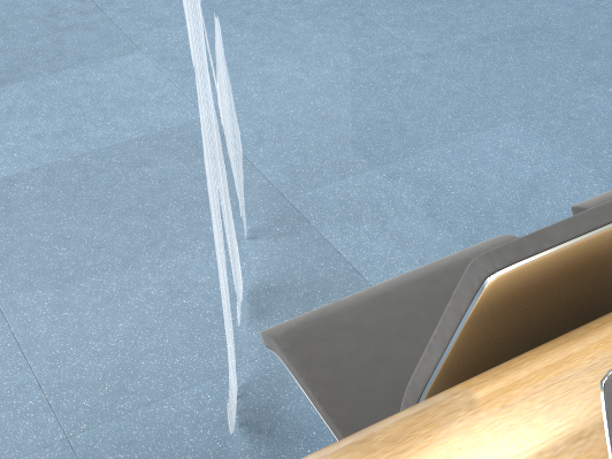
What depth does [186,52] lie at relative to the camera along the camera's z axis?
3.32 m

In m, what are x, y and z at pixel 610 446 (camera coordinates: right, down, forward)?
(0.26, 0.19, 0.85)

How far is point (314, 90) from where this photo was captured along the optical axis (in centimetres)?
309

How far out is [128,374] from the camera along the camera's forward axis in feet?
7.04

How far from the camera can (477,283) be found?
967mm

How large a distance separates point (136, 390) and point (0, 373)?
0.97 ft

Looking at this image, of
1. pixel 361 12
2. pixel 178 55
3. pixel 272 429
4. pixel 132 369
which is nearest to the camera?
pixel 272 429

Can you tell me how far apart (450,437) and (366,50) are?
8.18 feet

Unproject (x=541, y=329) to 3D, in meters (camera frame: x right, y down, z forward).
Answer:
(0.28, 0.12, 1.17)

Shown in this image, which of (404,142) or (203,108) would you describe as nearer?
(203,108)

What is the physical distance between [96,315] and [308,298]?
469 millimetres

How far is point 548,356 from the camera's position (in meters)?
1.01

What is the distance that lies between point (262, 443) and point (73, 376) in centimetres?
45

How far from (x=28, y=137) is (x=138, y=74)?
440mm

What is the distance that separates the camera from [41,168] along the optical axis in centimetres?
280

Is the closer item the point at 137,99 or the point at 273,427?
the point at 273,427

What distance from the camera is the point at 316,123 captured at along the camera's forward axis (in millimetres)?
2929

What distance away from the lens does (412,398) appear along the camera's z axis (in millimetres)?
1192

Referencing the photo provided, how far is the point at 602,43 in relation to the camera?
129 inches

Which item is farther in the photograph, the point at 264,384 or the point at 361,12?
the point at 361,12

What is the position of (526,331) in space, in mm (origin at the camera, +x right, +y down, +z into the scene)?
(252, 117, 1150)

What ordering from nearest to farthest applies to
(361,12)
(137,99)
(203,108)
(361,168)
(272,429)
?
(203,108) < (272,429) < (361,168) < (137,99) < (361,12)

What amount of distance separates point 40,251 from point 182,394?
2.06 ft
